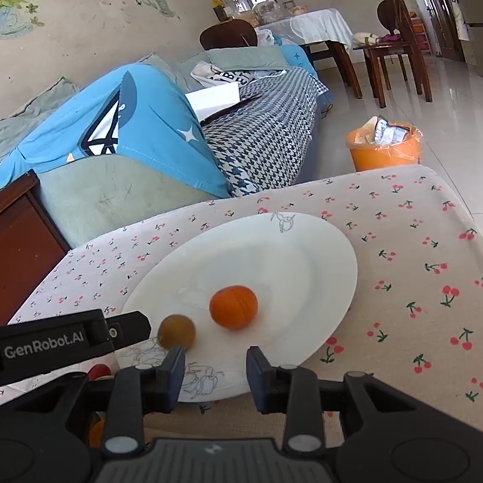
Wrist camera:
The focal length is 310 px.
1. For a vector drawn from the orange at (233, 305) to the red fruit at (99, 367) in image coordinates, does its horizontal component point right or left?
left
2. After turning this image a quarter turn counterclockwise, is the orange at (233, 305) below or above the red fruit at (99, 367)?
above
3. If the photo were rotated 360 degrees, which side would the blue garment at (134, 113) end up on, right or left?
left
